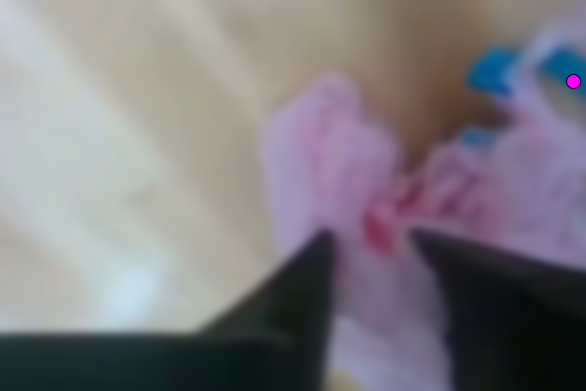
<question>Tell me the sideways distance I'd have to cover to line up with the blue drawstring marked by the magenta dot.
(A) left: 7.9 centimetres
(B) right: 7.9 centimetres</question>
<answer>(B) right: 7.9 centimetres</answer>
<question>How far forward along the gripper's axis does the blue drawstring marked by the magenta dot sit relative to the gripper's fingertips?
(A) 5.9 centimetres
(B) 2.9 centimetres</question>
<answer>(A) 5.9 centimetres</answer>
